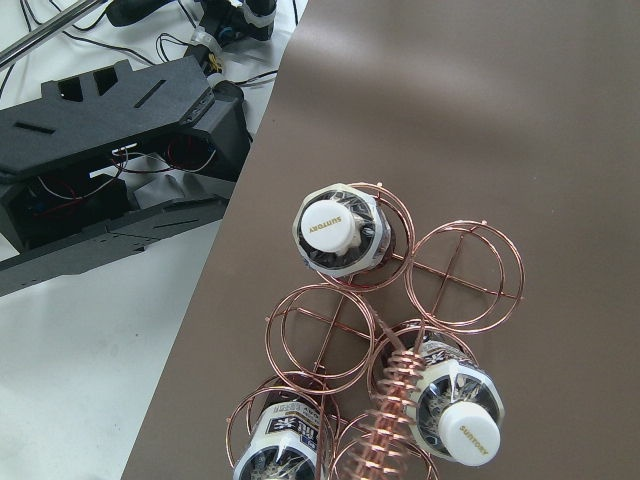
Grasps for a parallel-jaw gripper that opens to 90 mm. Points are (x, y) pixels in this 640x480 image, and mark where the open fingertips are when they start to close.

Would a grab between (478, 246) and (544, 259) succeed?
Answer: Yes

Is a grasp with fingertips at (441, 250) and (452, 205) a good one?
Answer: Yes

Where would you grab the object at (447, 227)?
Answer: [[469, 256], [479, 198]]

